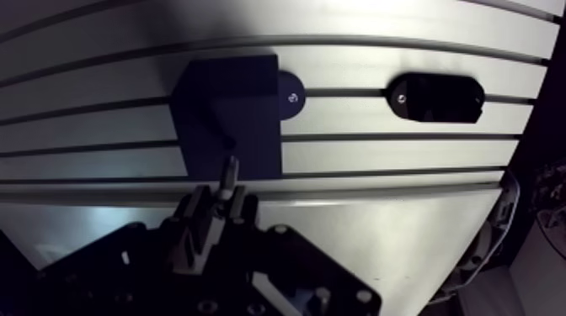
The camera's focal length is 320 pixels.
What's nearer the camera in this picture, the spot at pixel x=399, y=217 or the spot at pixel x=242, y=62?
The spot at pixel x=242, y=62

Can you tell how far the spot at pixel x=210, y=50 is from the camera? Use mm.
250 mm

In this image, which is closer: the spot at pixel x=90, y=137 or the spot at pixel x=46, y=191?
The spot at pixel x=90, y=137

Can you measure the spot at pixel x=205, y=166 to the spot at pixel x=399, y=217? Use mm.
254 mm

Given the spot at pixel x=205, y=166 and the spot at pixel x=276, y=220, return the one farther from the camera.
The spot at pixel x=276, y=220

